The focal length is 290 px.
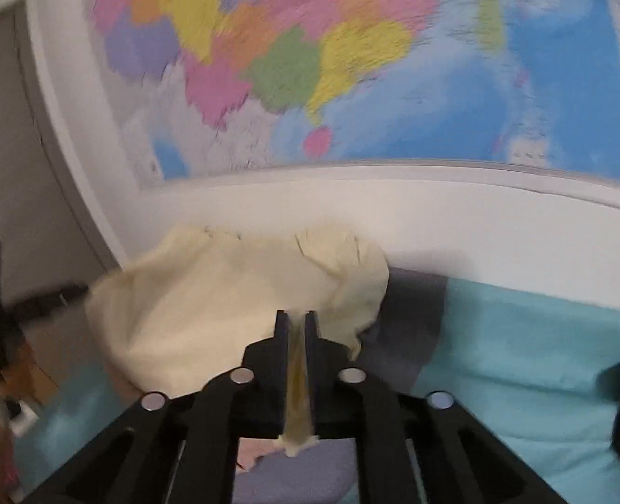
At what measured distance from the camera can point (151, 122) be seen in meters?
0.414

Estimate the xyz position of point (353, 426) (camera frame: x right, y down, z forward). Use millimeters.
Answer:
(12, 46, 66)

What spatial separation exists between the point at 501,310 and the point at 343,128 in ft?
0.701

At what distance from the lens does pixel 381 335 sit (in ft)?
0.817

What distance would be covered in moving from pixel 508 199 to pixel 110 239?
1399mm

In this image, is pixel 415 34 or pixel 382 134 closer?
pixel 415 34

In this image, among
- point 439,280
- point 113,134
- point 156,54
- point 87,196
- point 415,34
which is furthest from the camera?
point 87,196

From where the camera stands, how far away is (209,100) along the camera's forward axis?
310 mm

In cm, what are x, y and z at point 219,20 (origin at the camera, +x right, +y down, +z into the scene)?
(-9.2, -24.9, 22.4)

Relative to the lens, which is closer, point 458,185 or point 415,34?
point 415,34

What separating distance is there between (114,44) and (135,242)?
0.750 m

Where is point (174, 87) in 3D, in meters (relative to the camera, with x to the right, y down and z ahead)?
(-0.187, -0.234, 0.328)

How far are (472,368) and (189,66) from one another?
0.447 metres

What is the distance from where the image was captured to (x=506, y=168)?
0.576 feet

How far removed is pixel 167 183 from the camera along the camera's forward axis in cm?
50.7

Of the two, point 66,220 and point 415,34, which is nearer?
point 415,34

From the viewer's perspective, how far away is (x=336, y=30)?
7.19 inches

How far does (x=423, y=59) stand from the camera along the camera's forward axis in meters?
0.164

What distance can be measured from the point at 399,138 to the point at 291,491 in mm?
283

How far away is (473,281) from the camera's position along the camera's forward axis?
0.248 metres

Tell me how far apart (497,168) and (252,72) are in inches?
9.67

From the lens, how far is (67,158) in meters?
0.852

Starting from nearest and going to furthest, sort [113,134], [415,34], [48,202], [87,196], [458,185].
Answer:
[415,34], [458,185], [113,134], [48,202], [87,196]
